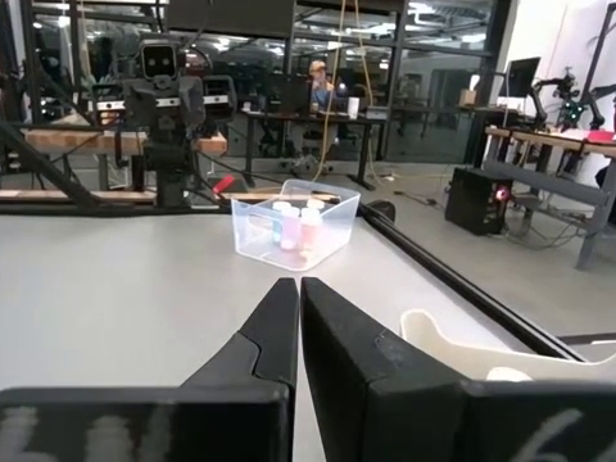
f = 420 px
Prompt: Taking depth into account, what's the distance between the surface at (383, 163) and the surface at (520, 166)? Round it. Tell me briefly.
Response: Measured point to point, the surface at (383, 163) and the surface at (520, 166) are 1.7 m apart.

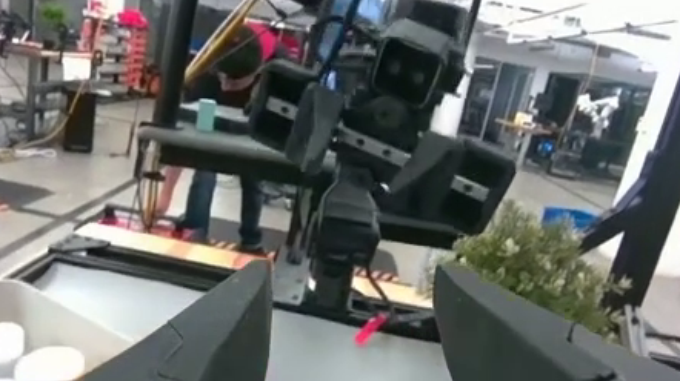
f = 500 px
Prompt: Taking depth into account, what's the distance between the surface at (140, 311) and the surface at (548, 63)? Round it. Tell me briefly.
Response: Measured point to point, the surface at (140, 311) and the surface at (548, 63) are 4.7 m apart.

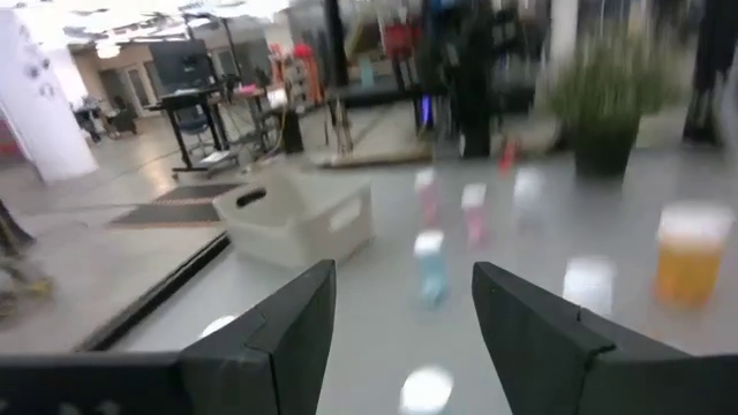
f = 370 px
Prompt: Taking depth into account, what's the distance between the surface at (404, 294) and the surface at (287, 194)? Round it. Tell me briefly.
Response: Measured point to point, the surface at (404, 294) and the surface at (287, 194) are 0.3 m apart.

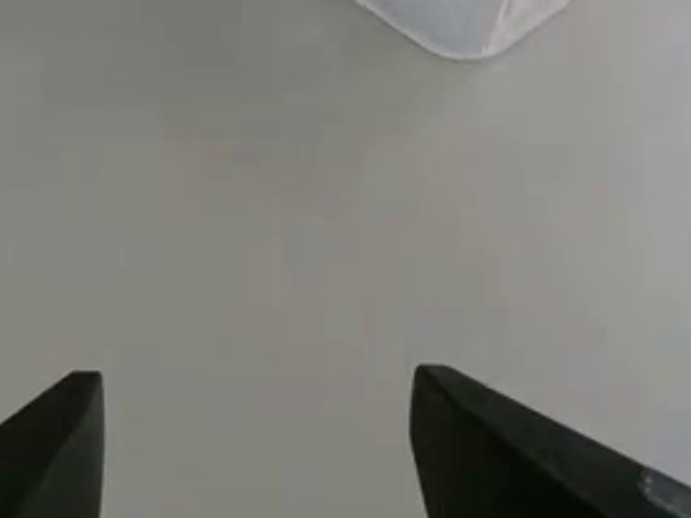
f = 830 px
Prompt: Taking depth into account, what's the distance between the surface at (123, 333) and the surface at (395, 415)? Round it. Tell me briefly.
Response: Measured point to point, the surface at (123, 333) and the surface at (395, 415) are 0.1 m apart.

